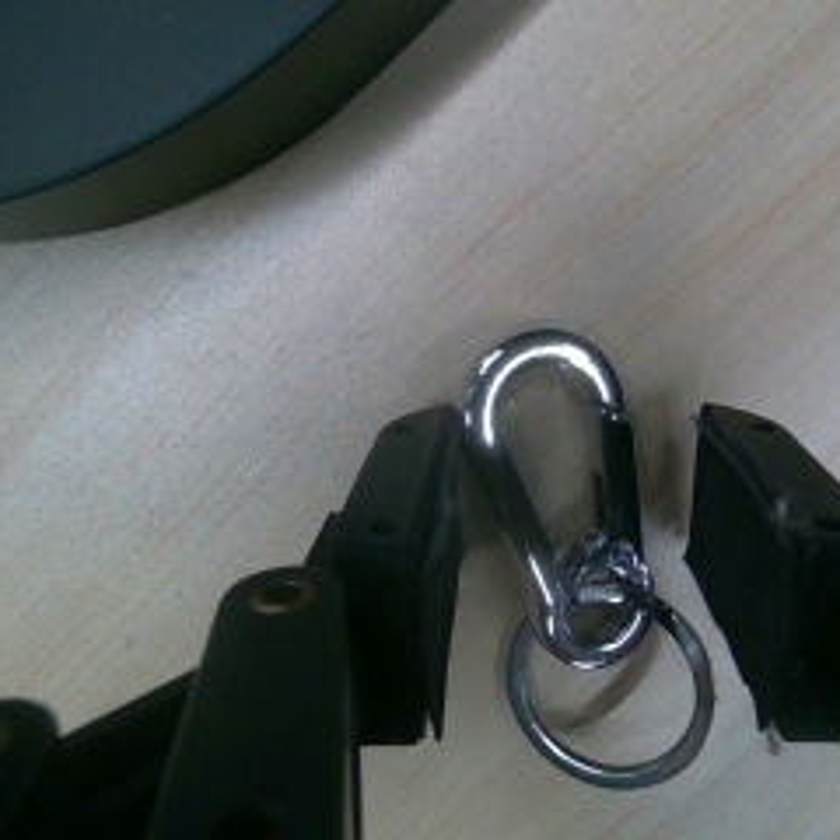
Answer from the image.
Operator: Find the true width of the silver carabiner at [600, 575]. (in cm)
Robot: It measures about 1.9 centimeters.
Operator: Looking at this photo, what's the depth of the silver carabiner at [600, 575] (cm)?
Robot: It's about 9.3 centimeters away.
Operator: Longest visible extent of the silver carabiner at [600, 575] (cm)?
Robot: I make the silver carabiner at [600, 575] about 4.4 centimeters.
